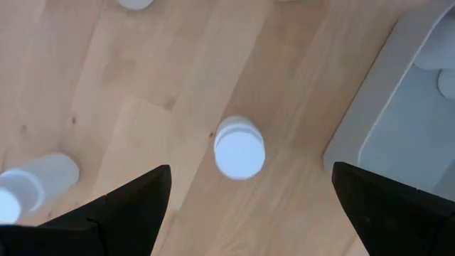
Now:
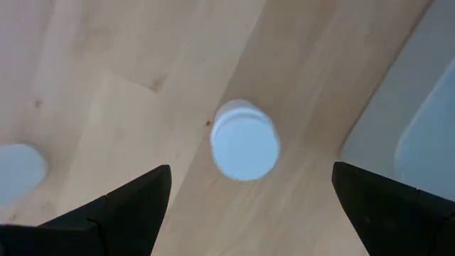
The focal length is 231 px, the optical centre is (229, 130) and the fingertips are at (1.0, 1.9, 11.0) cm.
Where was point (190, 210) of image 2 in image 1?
[198, 207]
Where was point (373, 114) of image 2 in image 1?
[347, 124]
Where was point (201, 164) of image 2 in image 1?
[207, 167]
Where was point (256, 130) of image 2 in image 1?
[247, 140]
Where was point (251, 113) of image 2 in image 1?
[245, 127]
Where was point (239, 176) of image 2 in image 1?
[236, 176]
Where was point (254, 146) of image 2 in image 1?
[246, 152]
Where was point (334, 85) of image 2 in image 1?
[314, 102]
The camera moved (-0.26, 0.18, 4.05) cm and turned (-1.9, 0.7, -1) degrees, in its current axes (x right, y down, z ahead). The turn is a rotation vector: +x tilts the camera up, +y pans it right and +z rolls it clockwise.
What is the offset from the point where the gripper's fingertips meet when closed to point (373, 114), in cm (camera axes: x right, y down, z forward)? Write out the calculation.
In image 1: (347, 124)
Lens distortion: small
With the camera's turn undone = (347, 124) rotated by (1.9, -0.7, 1) degrees = (344, 118)
Shift in x = 344 - 373 = -29 px
Pixels from centre = 344 - 229 = 115 px
Depth = (focal length * move right - pixels from centre * move ahead) / shift = (231 * (-0.26) - 115 * 4.05) / (-29) = (-60.06 - 465.75) / (-29) = -525.81 / (-29) = 18.1 cm
Right of the camera = (x - centre x) * depth / focal length = (373 - 229) * 18.1 / 231 = 11.3 cm
Down from the camera = (y - centre y) * depth / focal length = (114 - 130) * 18.1 / 231 = -1.3 cm
Offset = (right, down, depth) - fingertips = (11.3, -1.3, 18.1) - (1.0, 1.9, 11.0) = (10.3, -3.2, 7.1) cm
Between the fingers? no
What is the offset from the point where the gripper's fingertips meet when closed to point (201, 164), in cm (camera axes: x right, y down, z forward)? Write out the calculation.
In image 1: (207, 167)
Lens distortion: small
With the camera's turn undone = (207, 167) rotated by (1.9, -0.7, 1) degrees = (204, 159)
Shift in y = 159 - 164 = -5 px, too small to triangulate
Depth: about 19.9 cm
Right of the camera = (x - centre x) * depth / focal length = (201 - 229) * 19.9 / 231 = -2.4 cm
Down from the camera = (y - centre y) * depth / focal length = (164 - 130) * 19.9 / 231 = 2.9 cm
Offset = (right, down, depth) - fingertips = (-2.4, 2.9, 19.9) - (1.0, 1.9, 11.0) = (-3.4, 1.0, 8.9) cm
Between the fingers? no
